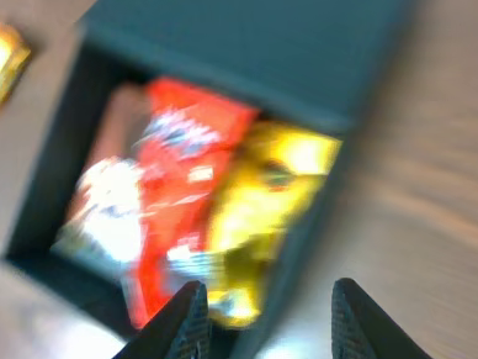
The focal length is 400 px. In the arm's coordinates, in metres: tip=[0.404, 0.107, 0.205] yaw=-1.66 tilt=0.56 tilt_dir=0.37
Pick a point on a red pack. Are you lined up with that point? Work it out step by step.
Red pack: at (198, 126)
Spot straight below the gripper: (343, 229)
Gap right in the image ≈ -0.093 m
Gap up in the image ≈ 0.074 m
Image right, in the arm's axes = (cos(yaw), sin(yaw)) = (cos(-1.66), sin(-1.66)) = (-0.089, -0.996)
Image up, in the arm's axes = (-sin(yaw), cos(yaw)) = (0.996, -0.089)
Move = gap right * image right + gap up * image up = -0.093 * (-0.089, -0.996) + 0.074 * (0.996, -0.089) = (0.082, 0.086) m
New position = tip + move = (0.404, 0.107) + (0.082, 0.086) = (0.486, 0.193) m
Length of the move = sqrt(0.082^2 + 0.086^2) = 0.119 m
Lined up (within 0.02 m)? 0.119 >= 0.02, so no
